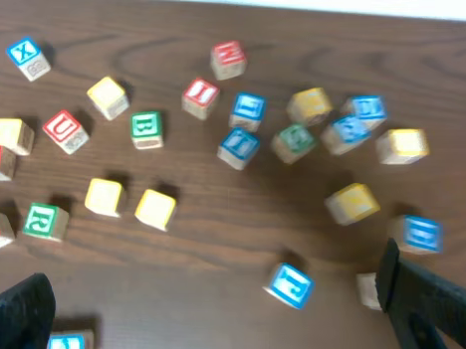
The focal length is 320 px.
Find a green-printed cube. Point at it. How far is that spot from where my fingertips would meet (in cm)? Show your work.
Where the fingertips would meet: at (208, 296), depth ≈ 9.5 cm
Green-printed cube: at (146, 132), depth ≈ 34.3 cm
Ahead = object depth - fingertip depth = 34.3 - 9.5 = 24.8 cm
Right of the fingertips ≈ -6.5 cm
Down from the fingertips ≈ -8.2 cm
Straight-line distance = √(ahead² + right² + down²) = √(24.8² + (-6.5)² + (-8.2)²) = 26.9 cm
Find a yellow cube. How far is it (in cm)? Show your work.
Position in the image: (155, 209)
Edge pixels: (139, 202), (171, 215)
Size in the image = √((171 - 139)² + (215 - 202)²) = 35 px
Real size ≈ 3.4 cm
Depth = focal length × real size / size in the image = 320 × 3.4 / 35 = 31.1 cm
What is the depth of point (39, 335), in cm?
8.6
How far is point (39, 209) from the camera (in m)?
0.313
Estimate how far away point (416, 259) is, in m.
0.342
